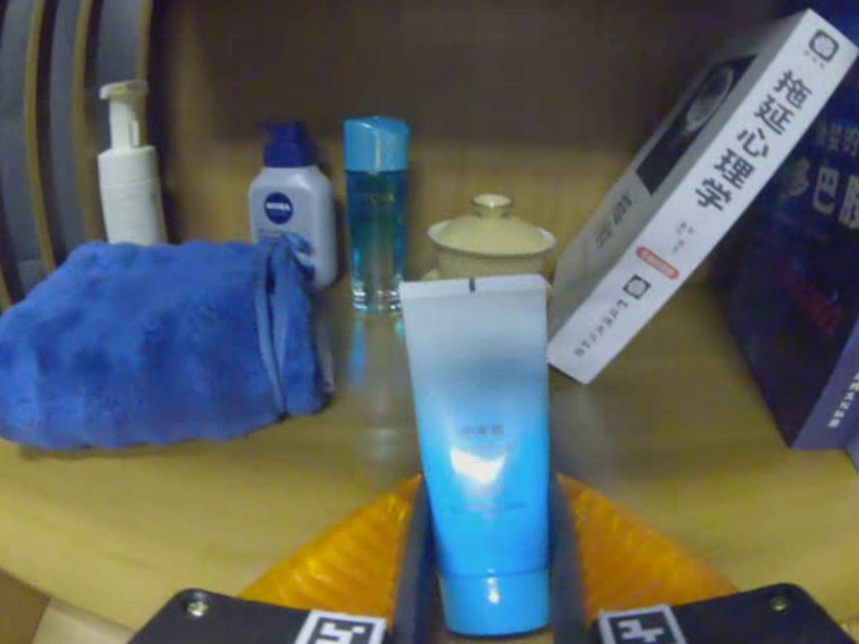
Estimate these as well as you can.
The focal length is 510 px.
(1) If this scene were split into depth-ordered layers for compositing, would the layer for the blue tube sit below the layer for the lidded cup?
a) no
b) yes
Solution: a
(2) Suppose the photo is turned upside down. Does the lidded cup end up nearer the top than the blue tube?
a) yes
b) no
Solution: b
